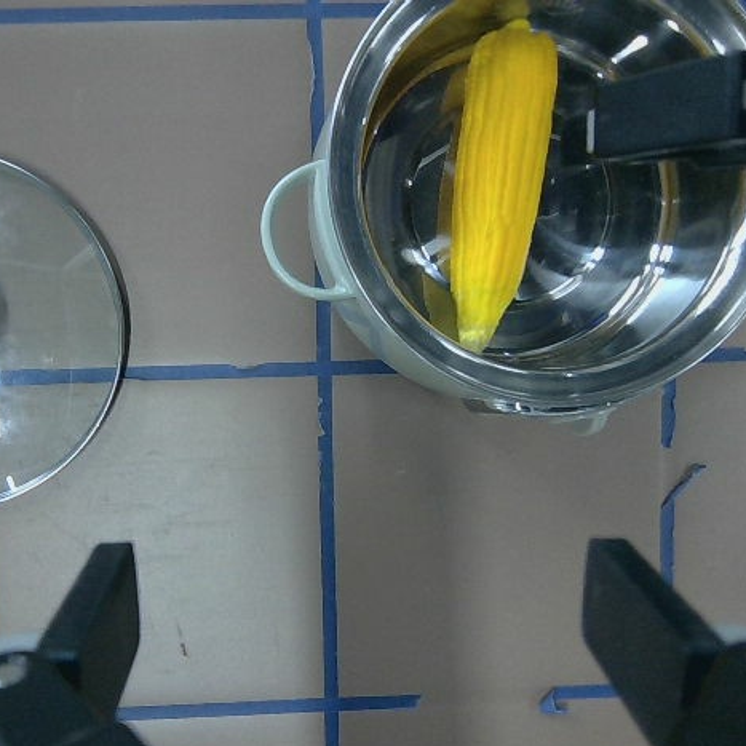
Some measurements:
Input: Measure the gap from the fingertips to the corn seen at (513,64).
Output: Approx. 34.1 cm
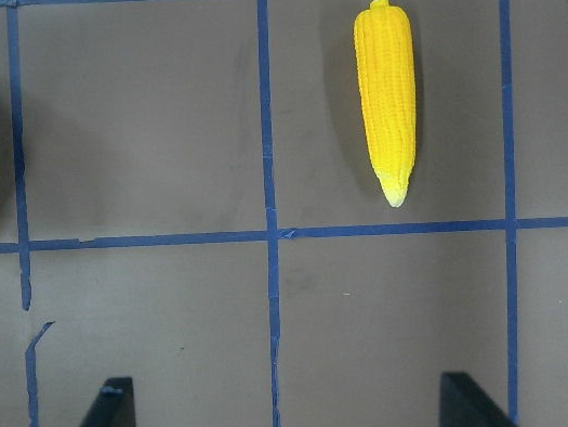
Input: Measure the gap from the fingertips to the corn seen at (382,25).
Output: Approx. 37.1 cm
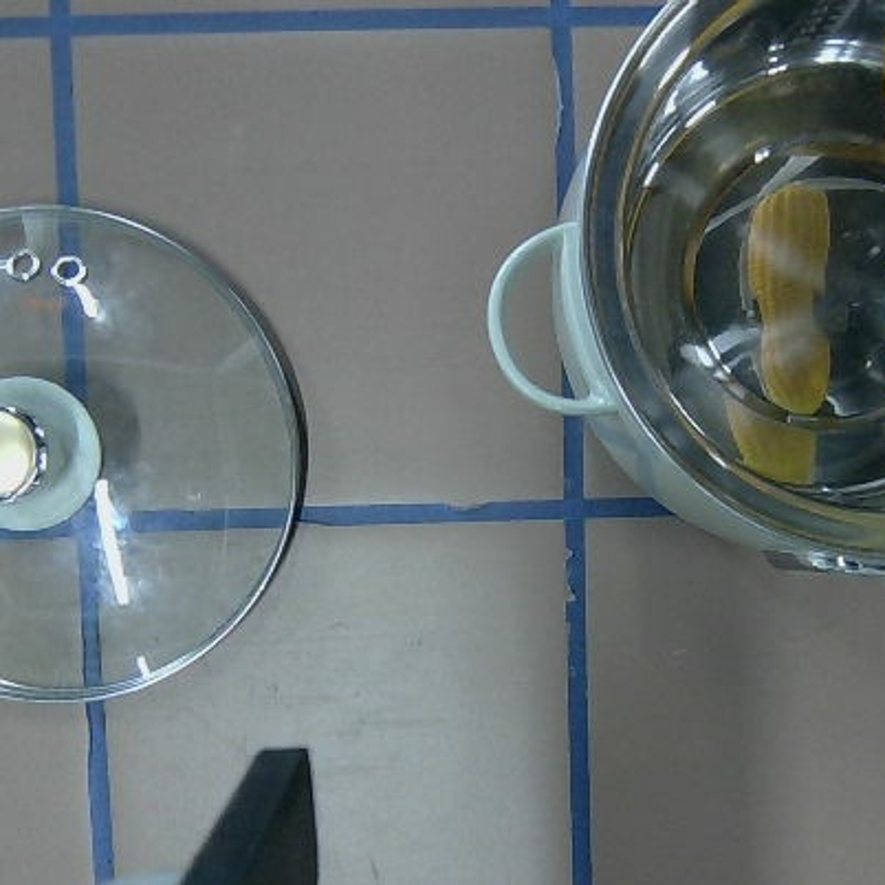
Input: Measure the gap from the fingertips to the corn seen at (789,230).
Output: Approx. 32.9 cm
